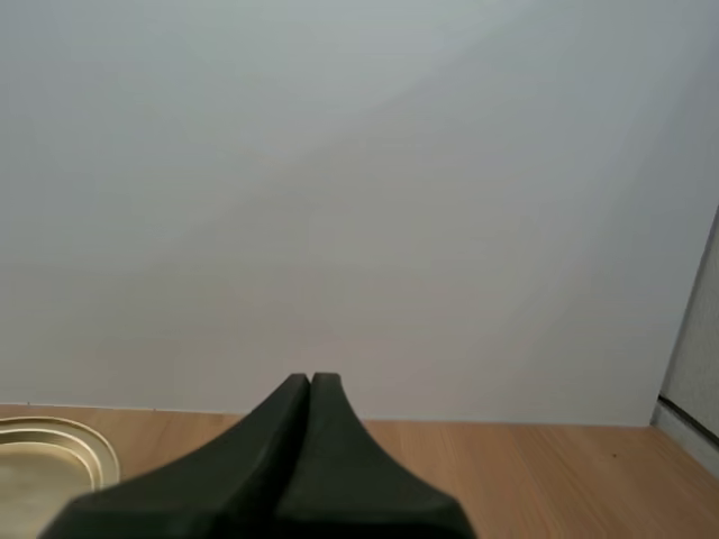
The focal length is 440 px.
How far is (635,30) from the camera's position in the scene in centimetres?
39.8

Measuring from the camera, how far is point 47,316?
1.456 ft

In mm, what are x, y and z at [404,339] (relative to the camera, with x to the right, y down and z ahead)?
(47, 74, 489)

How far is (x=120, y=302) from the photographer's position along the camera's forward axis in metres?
0.445

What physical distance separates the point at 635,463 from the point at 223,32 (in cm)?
60.0

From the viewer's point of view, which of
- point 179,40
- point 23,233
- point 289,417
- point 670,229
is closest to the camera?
point 289,417

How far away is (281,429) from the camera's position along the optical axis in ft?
0.264

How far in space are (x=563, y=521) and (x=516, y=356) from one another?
17.1cm

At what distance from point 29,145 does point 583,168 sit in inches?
20.43

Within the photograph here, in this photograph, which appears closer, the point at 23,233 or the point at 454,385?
the point at 23,233

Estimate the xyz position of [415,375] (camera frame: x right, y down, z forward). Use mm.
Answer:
(60, 118, 505)

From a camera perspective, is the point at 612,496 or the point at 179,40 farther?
the point at 612,496

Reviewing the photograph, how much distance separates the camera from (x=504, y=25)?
38.8 cm

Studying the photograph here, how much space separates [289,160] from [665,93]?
36.8cm

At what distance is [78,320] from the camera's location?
0.448m

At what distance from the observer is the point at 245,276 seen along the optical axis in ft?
1.464

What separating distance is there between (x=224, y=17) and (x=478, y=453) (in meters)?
0.491

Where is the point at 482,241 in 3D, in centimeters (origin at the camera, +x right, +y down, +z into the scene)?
(12.4, -3.2, 45.6)

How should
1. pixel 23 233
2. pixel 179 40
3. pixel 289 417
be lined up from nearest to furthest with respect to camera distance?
pixel 289 417 → pixel 179 40 → pixel 23 233

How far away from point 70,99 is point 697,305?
0.669 metres

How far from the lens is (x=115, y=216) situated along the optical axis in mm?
411

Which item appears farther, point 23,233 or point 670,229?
point 670,229

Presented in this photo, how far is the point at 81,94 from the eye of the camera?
371mm
